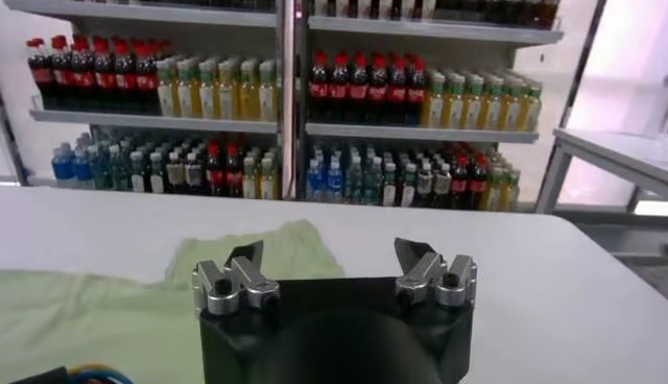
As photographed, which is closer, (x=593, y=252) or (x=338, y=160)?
(x=593, y=252)

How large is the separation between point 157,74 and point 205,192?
462 mm

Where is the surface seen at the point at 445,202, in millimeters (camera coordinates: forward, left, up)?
(1375, -432, -38)

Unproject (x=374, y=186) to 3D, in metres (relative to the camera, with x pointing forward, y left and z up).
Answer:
(1.347, -0.143, 0.028)

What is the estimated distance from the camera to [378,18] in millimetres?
1183

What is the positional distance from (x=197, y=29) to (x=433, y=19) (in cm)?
92.8

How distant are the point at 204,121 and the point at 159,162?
0.869 feet

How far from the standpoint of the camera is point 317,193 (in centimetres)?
136.0

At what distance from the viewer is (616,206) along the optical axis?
2.206m

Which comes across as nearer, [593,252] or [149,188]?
[593,252]

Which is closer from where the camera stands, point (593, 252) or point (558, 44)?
point (593, 252)

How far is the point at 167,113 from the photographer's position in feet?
4.066

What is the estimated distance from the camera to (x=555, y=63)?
1278 millimetres

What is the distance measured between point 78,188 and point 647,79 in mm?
2725

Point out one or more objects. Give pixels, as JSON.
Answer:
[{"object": "sleeve", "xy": [286, 250]}]

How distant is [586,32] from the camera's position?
1078 mm

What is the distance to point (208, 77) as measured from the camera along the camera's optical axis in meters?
1.217

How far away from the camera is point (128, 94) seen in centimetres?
121.8
